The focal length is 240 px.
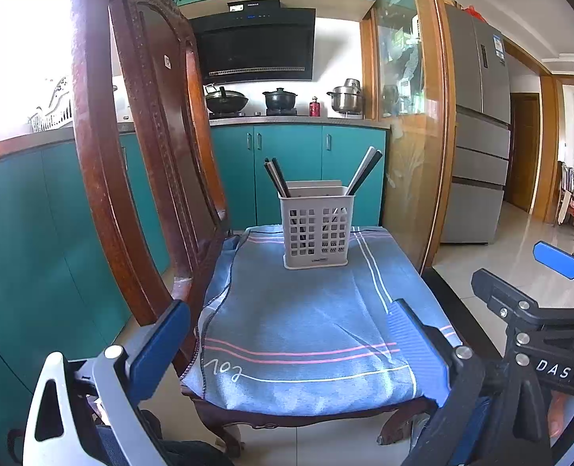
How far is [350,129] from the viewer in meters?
1.371

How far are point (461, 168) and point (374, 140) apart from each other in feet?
2.107

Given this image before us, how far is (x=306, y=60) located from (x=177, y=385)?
2074mm

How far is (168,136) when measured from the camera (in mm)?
283

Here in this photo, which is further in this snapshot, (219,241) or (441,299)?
(441,299)

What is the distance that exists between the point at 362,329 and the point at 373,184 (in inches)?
53.34

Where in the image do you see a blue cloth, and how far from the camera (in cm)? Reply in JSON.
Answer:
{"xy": [298, 327], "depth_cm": 34.2}

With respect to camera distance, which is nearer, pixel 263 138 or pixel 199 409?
pixel 199 409

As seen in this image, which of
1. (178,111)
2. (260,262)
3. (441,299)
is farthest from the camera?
(441,299)

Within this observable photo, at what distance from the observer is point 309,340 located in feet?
1.041

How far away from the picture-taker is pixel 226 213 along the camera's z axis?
21.69 inches

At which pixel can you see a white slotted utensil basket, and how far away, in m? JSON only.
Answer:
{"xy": [316, 232], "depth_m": 0.465}

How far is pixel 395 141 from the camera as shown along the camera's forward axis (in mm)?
1314

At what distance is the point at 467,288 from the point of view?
3.466 ft

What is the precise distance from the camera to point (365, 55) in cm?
152.2

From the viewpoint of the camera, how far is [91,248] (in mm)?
627

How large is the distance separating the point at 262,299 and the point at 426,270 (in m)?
1.203

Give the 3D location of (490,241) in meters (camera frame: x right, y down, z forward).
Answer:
(1.667, 0.063, 1.468)

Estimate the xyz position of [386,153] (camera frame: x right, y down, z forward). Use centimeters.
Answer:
(65.6, -52.3, 144.2)
